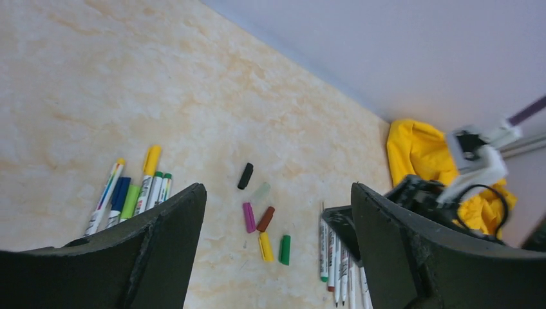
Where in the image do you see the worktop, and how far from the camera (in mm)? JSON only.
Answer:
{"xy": [96, 77], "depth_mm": 351}

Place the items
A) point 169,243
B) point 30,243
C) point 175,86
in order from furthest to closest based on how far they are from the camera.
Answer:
point 175,86
point 30,243
point 169,243

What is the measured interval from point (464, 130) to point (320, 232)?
290mm

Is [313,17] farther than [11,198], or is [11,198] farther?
[313,17]

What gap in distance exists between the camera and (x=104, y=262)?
0.210 feet

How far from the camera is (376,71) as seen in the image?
59.8 cm

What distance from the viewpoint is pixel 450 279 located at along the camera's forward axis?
0.06 m

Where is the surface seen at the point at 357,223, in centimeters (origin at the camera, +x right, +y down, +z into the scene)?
(3.9, 3.4, 13.6)

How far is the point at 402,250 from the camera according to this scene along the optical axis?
0.282ft

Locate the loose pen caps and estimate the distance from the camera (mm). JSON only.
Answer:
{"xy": [265, 219], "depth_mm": 404}

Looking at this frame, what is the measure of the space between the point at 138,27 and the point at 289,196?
347mm

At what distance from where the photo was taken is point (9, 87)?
0.30m

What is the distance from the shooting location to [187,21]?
1.537 ft

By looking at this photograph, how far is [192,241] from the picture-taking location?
126 mm

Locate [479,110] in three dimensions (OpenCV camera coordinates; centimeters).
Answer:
(47.5, -10.4, 64.7)

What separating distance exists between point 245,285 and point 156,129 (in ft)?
0.78

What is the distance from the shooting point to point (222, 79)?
465mm

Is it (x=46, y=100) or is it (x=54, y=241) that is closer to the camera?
(x=54, y=241)

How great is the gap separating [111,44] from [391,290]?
1.432 ft
